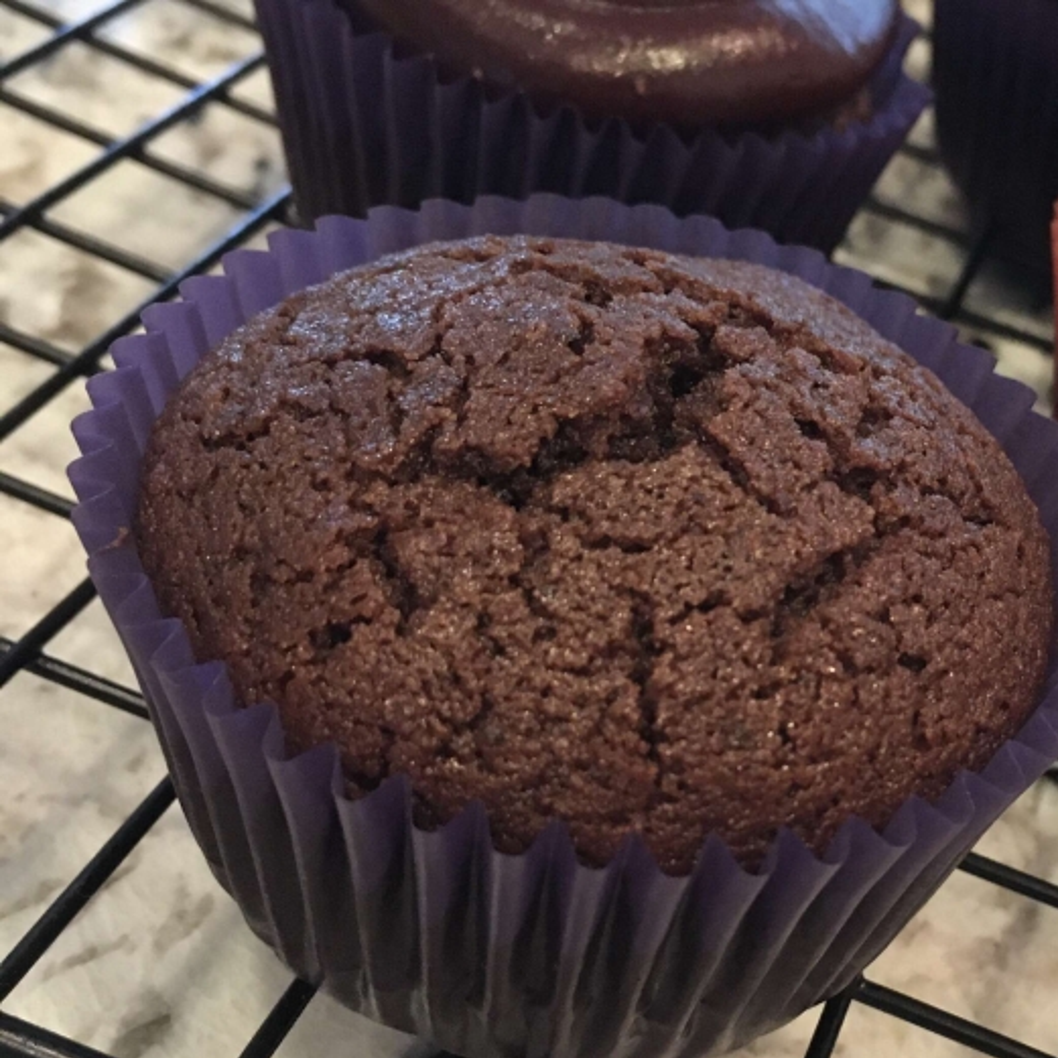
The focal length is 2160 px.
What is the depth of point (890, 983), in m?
0.165
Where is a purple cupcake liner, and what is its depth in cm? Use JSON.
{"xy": [549, 904], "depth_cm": 13.2}
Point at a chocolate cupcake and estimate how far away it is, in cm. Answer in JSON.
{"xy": [583, 612], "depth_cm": 13.6}
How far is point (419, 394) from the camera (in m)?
0.142
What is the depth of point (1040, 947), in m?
0.170
